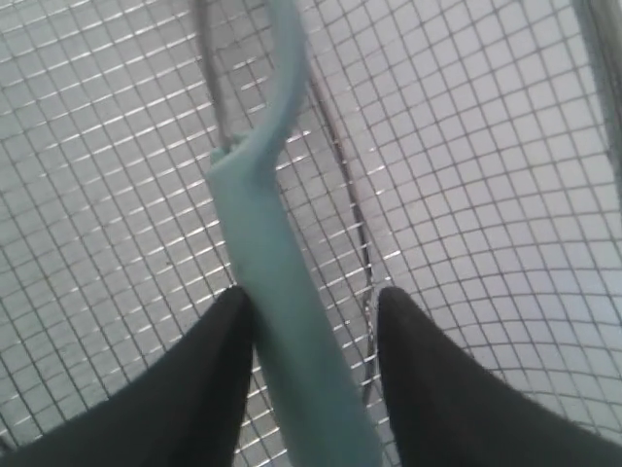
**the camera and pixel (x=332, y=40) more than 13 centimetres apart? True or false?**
True

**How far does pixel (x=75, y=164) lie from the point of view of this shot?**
25.0 centimetres

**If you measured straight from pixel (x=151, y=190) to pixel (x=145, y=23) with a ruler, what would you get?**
8.7 centimetres

